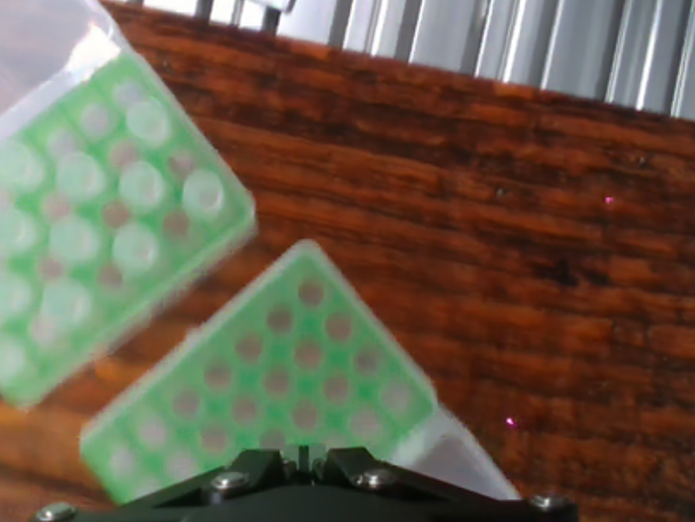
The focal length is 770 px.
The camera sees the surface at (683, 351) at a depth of 461mm.
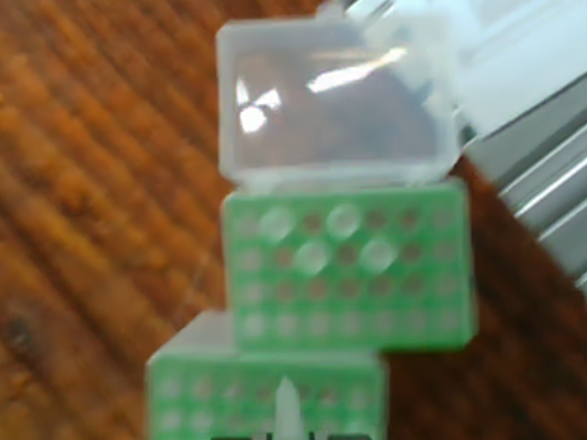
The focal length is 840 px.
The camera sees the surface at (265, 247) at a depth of 437mm.
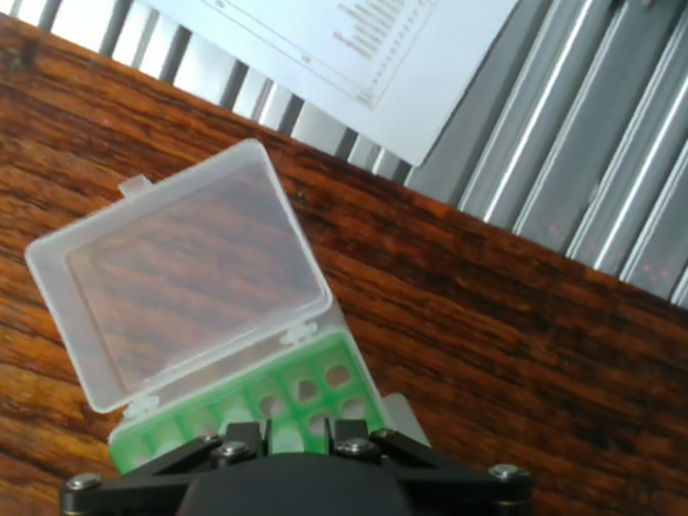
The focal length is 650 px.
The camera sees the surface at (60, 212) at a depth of 407mm.
